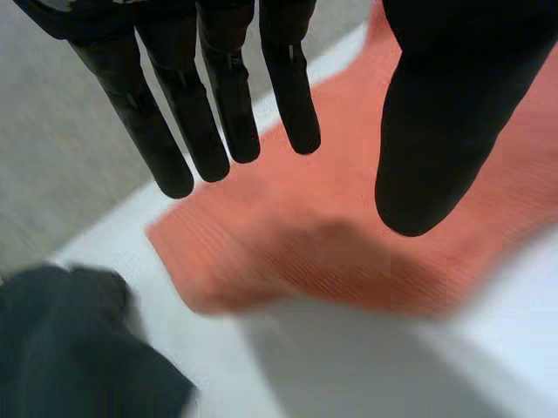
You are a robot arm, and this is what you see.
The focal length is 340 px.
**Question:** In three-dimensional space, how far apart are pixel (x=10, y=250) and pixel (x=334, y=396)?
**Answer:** roughly 71.0 cm

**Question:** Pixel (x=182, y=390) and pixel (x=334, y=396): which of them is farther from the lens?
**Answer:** pixel (x=182, y=390)

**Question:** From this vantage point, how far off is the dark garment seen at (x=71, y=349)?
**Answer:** roughly 18.6 cm

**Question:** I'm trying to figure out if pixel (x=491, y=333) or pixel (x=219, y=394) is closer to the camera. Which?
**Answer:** pixel (x=491, y=333)

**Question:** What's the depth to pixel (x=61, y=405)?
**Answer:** roughly 16.5 cm

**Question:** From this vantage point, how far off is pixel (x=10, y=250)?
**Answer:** roughly 63.7 cm

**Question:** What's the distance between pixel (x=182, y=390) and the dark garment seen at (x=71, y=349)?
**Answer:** roughly 6.9 cm

